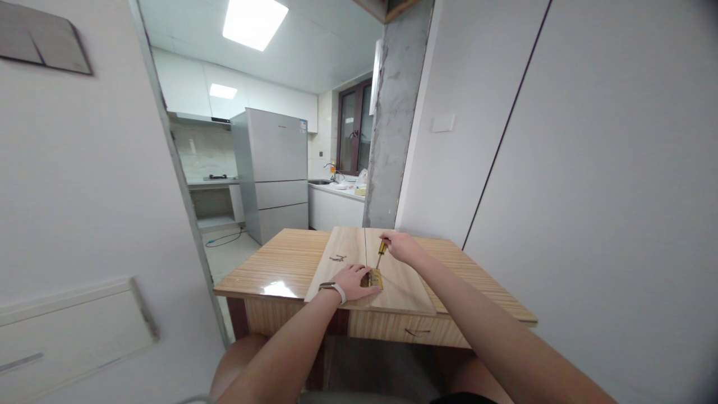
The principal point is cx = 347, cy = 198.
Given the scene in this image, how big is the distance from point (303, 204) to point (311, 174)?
4.109 ft

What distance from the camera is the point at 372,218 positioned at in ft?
4.03

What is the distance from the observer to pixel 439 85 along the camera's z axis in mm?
760

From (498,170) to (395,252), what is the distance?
67.3 centimetres

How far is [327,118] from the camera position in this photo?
2.42 m

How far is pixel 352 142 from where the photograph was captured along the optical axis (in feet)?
7.44

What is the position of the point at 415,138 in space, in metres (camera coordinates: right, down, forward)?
(0.353, -0.414, 0.905)

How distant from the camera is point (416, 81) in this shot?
80.7 cm

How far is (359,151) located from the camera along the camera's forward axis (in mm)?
2230

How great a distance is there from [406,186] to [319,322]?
2.970 feet

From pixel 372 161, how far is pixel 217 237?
2.27 m

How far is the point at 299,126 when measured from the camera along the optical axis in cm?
160.6

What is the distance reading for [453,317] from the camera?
289 mm

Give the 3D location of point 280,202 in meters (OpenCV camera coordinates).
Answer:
(-0.693, 0.039, 1.816)

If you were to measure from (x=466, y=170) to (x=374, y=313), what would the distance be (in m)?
0.80

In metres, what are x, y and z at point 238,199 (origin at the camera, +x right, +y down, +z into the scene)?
(-1.330, 0.004, 2.131)

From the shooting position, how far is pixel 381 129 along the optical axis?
39.59 inches

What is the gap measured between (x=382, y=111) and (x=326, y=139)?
1732 millimetres
